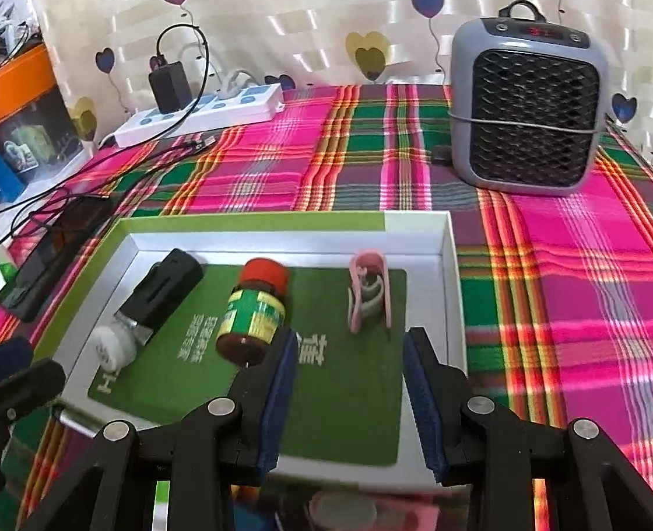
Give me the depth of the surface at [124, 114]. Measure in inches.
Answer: 20.7
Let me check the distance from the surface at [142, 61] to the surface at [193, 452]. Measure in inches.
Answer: 24.3
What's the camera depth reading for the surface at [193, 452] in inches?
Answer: 2.5
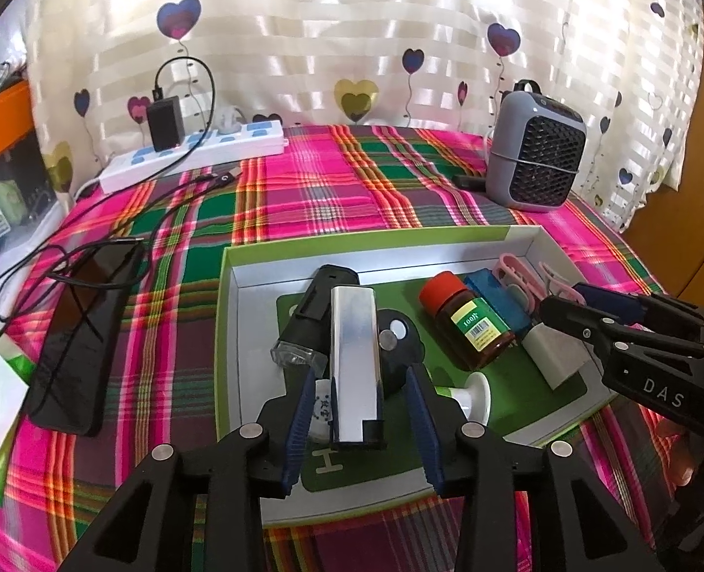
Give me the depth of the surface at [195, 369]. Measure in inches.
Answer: 5.9
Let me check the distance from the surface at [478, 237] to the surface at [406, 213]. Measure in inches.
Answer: 3.0
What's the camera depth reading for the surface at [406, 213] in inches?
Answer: 10.3
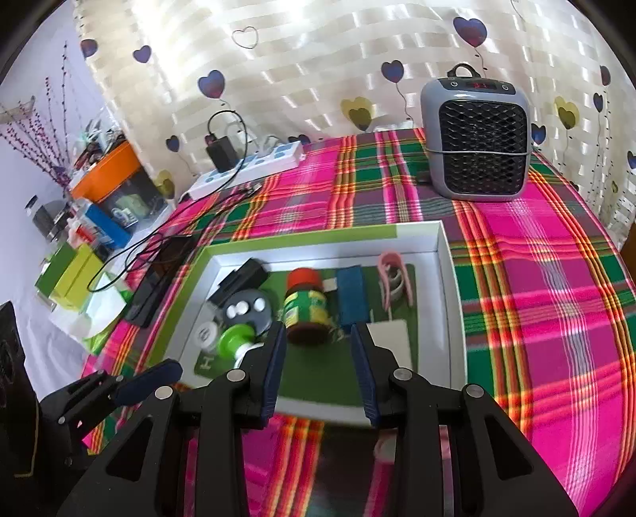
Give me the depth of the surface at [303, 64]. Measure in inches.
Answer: 13.0
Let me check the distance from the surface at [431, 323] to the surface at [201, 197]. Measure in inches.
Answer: 19.0
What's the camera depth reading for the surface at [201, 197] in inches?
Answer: 18.2
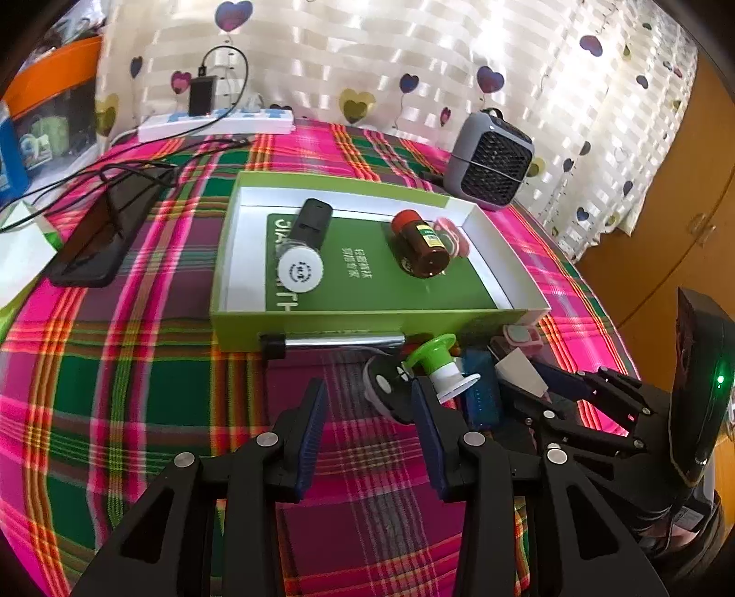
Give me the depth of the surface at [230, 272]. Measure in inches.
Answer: 6.7
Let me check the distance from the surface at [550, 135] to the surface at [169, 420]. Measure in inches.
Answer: 33.3
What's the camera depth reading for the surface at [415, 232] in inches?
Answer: 8.2
